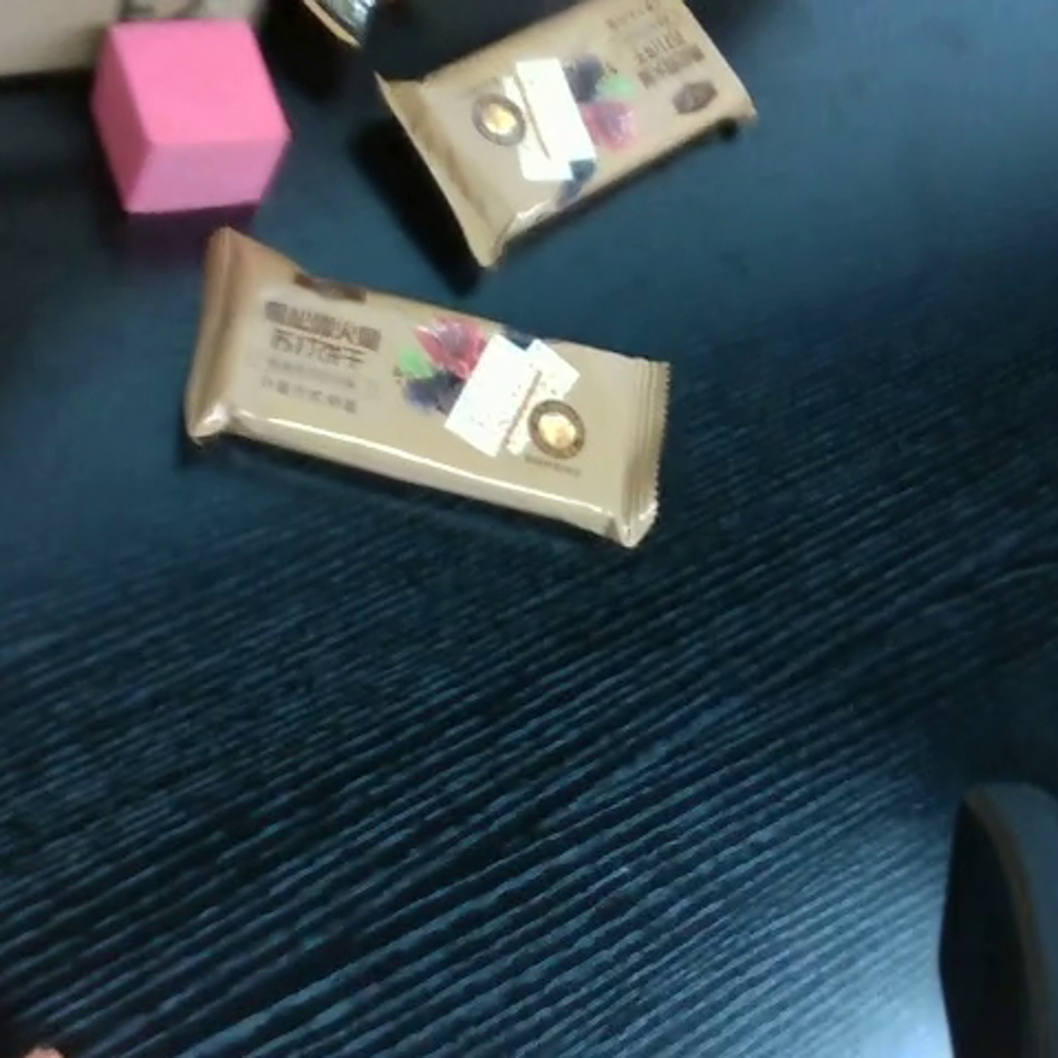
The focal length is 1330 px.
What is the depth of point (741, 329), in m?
0.448
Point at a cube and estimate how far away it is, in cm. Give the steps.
Location: (186, 113)
Edge pixels: (96, 123), (283, 111)
Span in pixels = √((283 − 96)² + (123 − 111)²) = 187 px
True span ≈ 5.4 cm
Depth = focal length × true span ÷ span in pixels = 1330 × 5.4 ÷ 187 = 38.4 cm
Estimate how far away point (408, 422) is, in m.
0.377
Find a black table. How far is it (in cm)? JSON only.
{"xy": [501, 772], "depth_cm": 36.3}
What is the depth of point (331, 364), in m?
0.376
